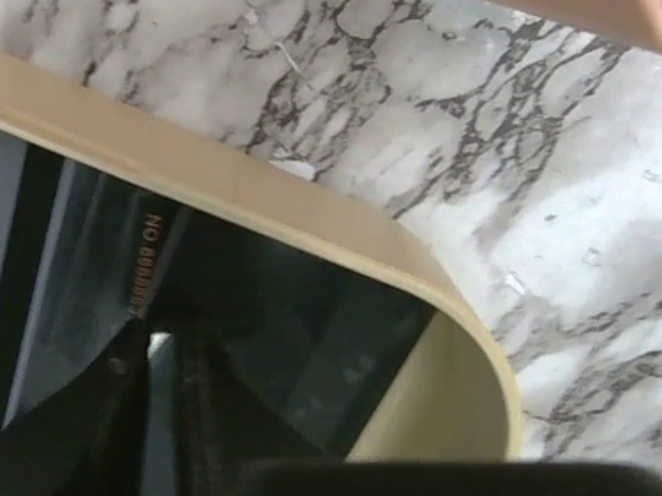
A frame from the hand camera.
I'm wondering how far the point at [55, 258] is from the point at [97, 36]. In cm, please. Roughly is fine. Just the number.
4
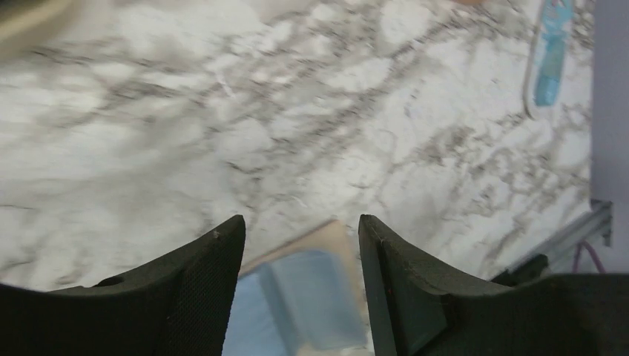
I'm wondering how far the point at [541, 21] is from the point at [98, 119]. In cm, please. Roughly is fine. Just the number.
50
